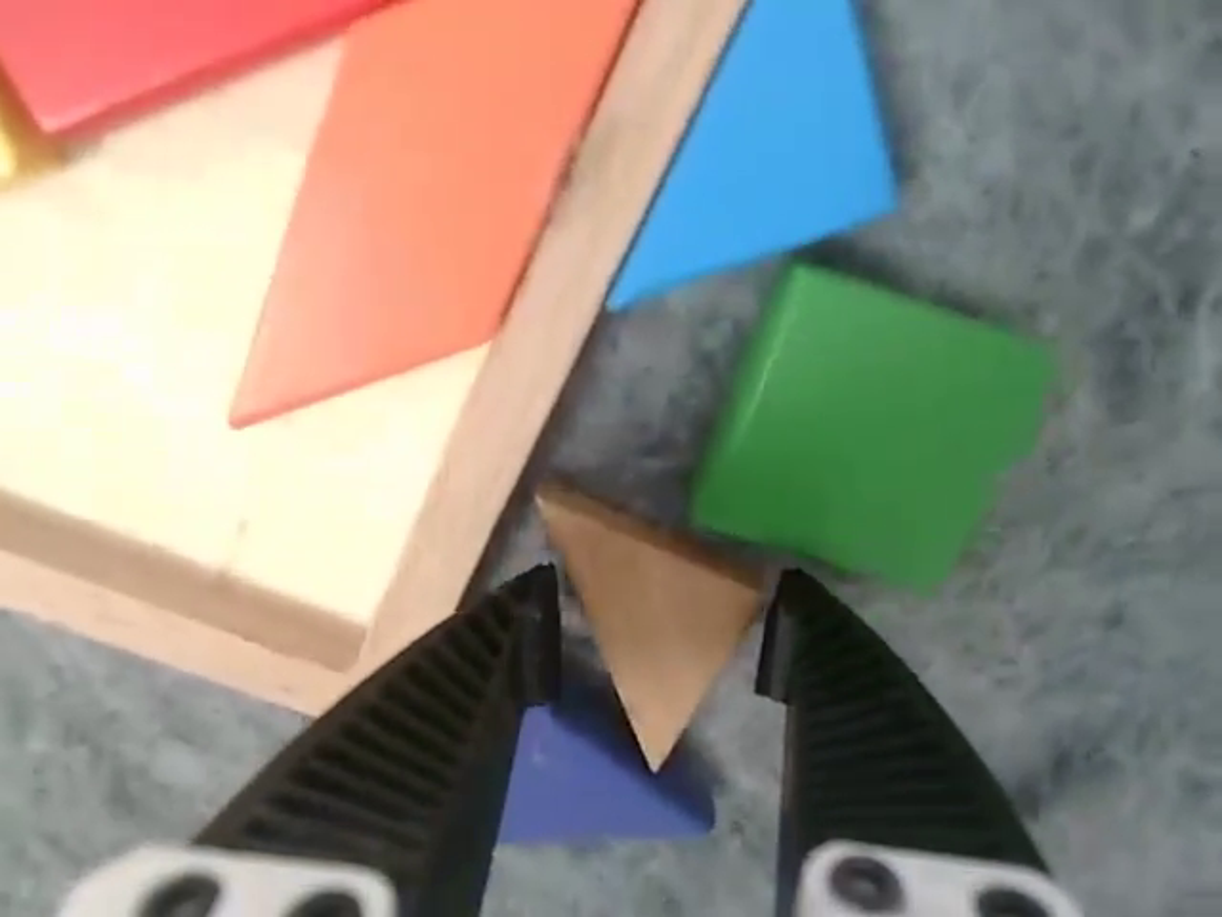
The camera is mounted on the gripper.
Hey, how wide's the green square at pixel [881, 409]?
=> 35 mm
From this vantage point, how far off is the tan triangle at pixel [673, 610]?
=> 117 mm
